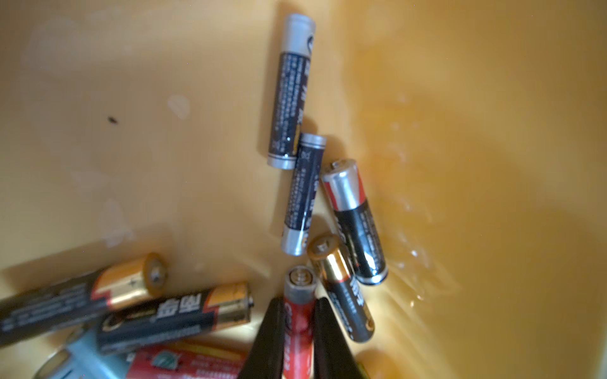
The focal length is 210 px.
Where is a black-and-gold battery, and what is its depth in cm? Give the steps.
Pixel: (76, 300)
Edge pixels: (73, 278), (87, 321)
Span in the image = √((87 − 73)² + (321 − 278)²) = 45 px
Actual span ≈ 1.4 cm
Depth = focal length × actual span / span in the image = 210 × 1.4 / 45 = 6.5 cm
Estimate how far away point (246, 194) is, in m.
0.077
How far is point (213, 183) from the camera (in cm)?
7.3
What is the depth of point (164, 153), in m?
0.068
